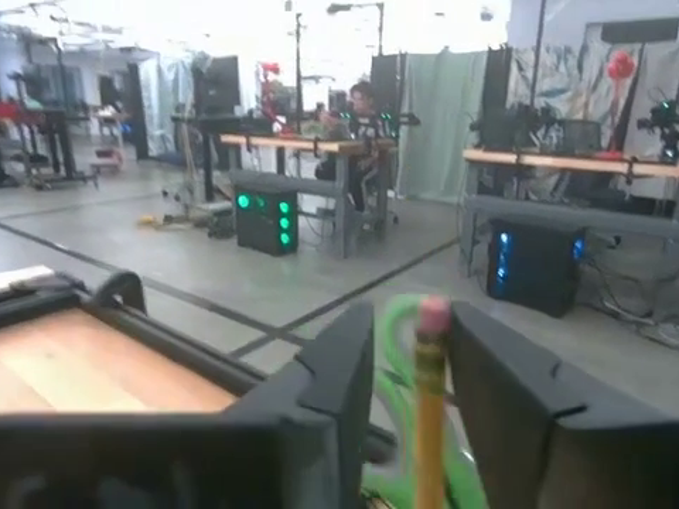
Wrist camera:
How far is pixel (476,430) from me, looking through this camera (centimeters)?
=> 8.4 centimeters
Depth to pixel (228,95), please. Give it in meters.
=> 3.849 meters
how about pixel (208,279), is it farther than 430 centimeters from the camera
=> no
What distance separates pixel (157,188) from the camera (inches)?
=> 208.2 inches
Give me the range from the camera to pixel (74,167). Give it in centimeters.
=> 532.5 centimeters
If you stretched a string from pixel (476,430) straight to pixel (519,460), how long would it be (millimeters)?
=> 18 millimeters
